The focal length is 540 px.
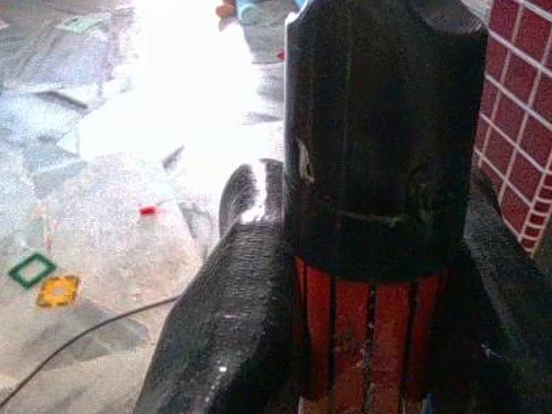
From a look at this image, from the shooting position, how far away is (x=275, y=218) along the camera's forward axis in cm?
7.5

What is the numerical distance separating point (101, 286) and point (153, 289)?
106 millimetres

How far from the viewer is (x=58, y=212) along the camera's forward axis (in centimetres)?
127.3

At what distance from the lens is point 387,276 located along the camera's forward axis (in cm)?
6.2

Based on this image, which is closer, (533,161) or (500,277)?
(500,277)

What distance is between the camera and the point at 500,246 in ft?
0.221

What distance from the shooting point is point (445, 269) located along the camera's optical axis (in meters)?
0.066

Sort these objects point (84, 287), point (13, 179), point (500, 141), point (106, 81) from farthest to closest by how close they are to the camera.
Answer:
point (106, 81)
point (13, 179)
point (84, 287)
point (500, 141)

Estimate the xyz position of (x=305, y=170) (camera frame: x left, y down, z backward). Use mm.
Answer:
(-3, -4, -61)

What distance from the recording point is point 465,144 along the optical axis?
0.058 metres

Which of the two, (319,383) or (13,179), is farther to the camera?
(13,179)

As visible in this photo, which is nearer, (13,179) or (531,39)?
(531,39)

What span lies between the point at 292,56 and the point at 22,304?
1155 millimetres

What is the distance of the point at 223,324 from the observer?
62 mm

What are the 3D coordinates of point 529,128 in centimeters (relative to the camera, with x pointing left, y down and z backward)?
(-27.2, -8.4, -54.9)

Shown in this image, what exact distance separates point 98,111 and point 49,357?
796mm

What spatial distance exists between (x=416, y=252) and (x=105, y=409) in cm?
97.8

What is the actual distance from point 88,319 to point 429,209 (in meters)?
1.086

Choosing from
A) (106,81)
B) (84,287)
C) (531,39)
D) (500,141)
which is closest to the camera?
(531,39)

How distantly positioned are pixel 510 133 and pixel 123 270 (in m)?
0.831

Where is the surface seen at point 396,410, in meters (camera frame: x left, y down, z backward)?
(-0.018, 0.029, -0.077)

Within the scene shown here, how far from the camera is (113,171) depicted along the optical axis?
4.513ft

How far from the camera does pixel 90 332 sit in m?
1.036
